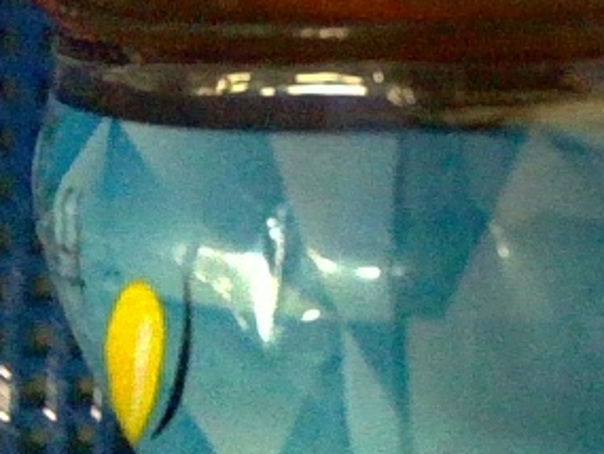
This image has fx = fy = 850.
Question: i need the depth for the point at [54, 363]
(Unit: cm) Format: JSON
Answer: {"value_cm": 29.1}

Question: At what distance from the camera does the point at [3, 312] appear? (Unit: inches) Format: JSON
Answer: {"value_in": 11.4}

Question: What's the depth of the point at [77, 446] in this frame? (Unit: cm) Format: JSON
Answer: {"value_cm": 29.1}

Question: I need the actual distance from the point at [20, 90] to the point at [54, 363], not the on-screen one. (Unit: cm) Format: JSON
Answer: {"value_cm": 9.1}

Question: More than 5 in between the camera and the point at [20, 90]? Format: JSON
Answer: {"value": true}

